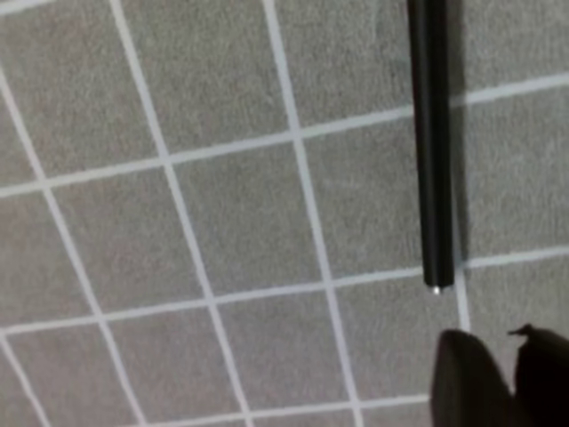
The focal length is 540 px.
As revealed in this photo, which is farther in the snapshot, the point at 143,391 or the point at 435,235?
the point at 143,391

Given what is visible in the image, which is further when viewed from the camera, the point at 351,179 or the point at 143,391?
the point at 143,391

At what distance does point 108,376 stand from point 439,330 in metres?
0.12

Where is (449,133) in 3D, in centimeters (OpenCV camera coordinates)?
(4.7, -2.6, 14.7)

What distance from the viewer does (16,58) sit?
153 mm

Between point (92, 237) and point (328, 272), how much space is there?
3.04 inches

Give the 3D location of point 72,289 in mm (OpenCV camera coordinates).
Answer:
(-69, 20, 185)

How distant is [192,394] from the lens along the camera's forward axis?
0.663 ft

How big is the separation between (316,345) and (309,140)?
0.243 ft

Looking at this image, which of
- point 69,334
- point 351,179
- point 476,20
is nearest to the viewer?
point 476,20

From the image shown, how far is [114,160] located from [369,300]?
9.2 cm

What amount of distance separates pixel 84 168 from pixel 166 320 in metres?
0.06

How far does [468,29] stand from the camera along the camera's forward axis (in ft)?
0.46

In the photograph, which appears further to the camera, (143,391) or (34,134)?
(143,391)

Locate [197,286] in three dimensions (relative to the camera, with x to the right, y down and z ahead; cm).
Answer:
(-2.6, 1.9, 18.0)

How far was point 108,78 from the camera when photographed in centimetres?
15.3

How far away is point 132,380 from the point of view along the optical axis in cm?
20.1

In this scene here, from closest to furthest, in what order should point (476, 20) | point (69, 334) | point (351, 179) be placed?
point (476, 20)
point (351, 179)
point (69, 334)

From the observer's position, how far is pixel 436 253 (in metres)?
0.16

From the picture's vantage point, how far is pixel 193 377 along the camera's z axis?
19.8cm

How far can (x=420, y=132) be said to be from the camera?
14.6 cm

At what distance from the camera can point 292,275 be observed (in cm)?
17.5

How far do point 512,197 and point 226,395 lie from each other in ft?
0.39
